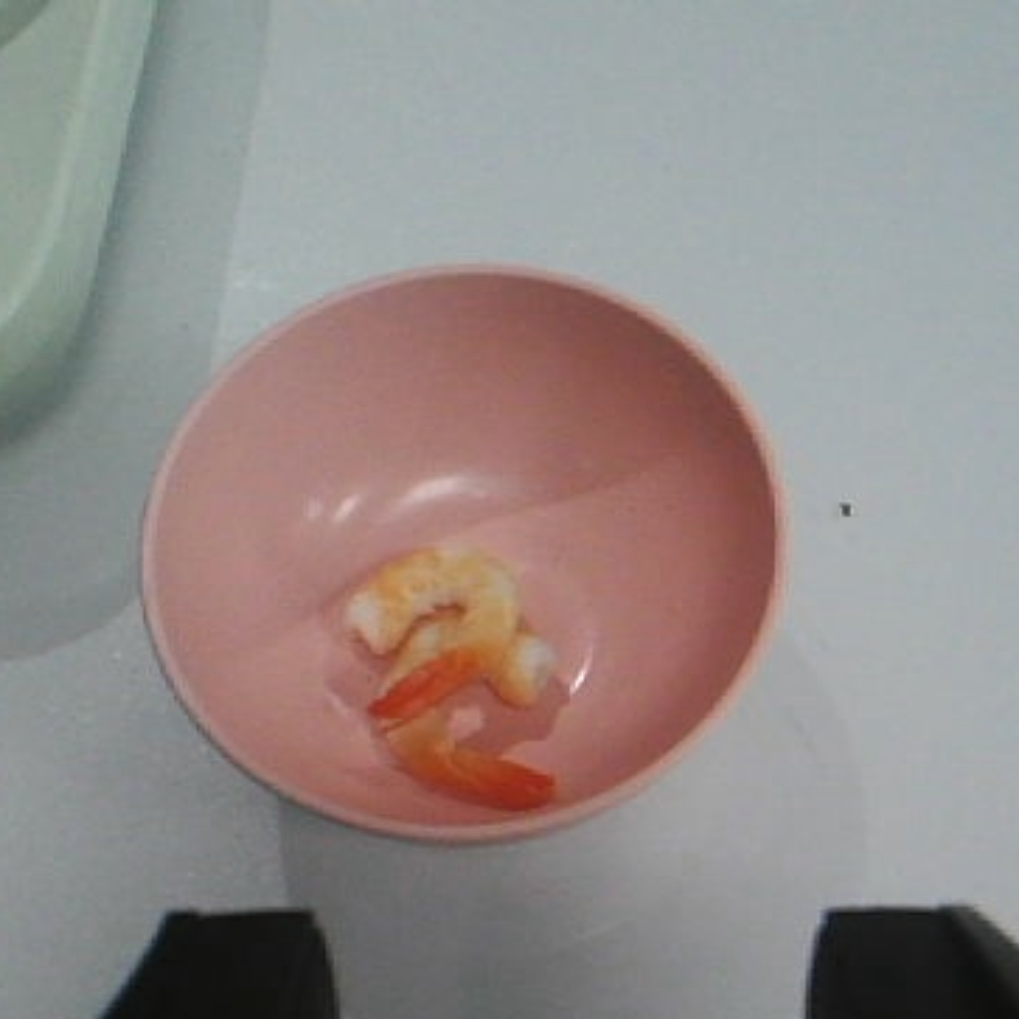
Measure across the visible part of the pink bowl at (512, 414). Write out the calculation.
Actual span ~ 13.2 cm
Edge pixels: (144, 554), (778, 554)
Span in pixels = 778 - 144 = 634 px
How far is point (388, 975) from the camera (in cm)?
31.0
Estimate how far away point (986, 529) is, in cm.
35.0
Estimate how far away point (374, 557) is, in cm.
33.7
